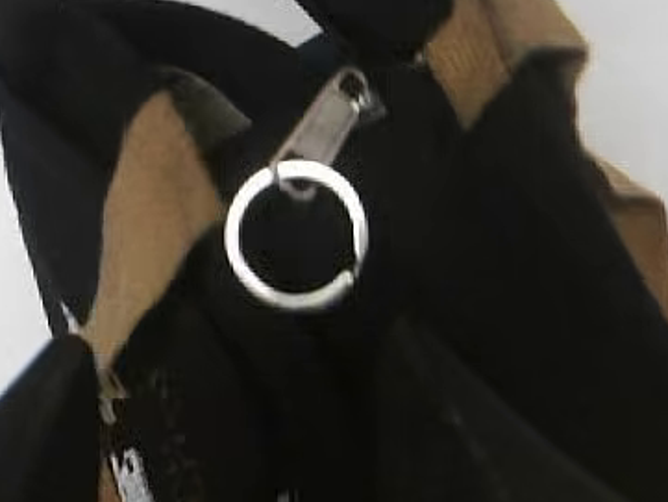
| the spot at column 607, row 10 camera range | 14.8 in. |
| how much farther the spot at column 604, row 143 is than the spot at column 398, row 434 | 9.9 in. |
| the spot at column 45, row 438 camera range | 3.5 in. |
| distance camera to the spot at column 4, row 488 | 3.1 in. |
